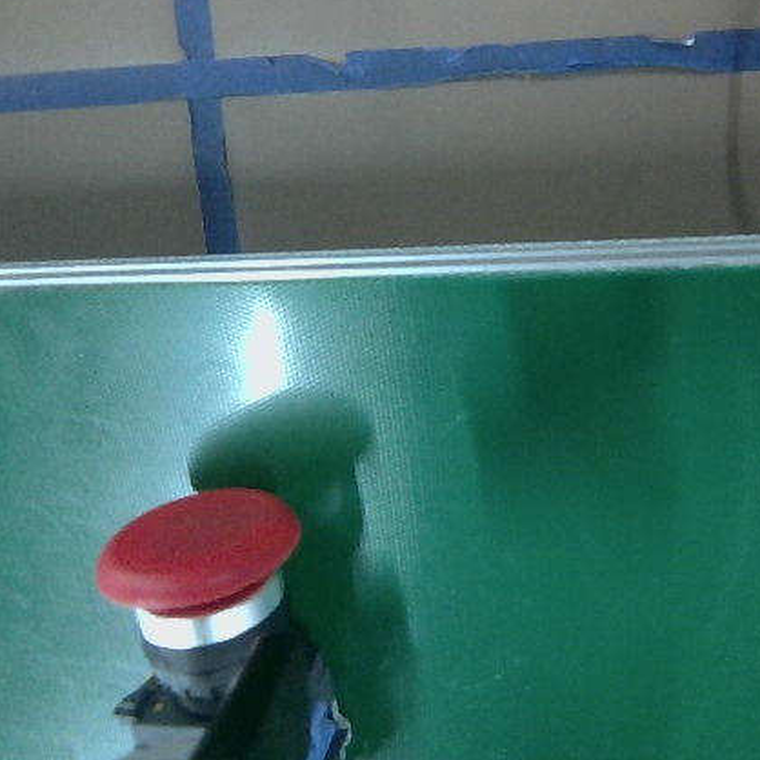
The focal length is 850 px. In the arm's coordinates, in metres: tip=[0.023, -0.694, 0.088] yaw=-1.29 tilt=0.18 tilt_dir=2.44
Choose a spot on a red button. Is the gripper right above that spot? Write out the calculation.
Red button: pixel (195, 557)
Going straight down, the gripper lands at: (566, 590)
Gap right in the picture: about -0.072 m
Gap up in the picture: about 0.014 m
Picture right, in the arm's axes = (cos(yaw), sin(yaw)) = (cos(-1.29), sin(-1.29)) = (0.277, -0.961)
Picture up, in the arm's axes = (-sin(yaw), cos(yaw)) = (0.961, 0.277)
Move = gap right * picture right + gap up * picture up = -0.072 * (0.277, -0.961) + 0.014 * (0.961, 0.277) = (-0.006, 0.073) m
New position = tip + move = (0.023, -0.694) + (-0.006, 0.073) = (0.017, -0.621) m
Length of the move = sqrt((-0.006)^2 + 0.073^2) = 0.073 m
Lined up (within 0.02 m)? 0.073 >= 0.02, so no
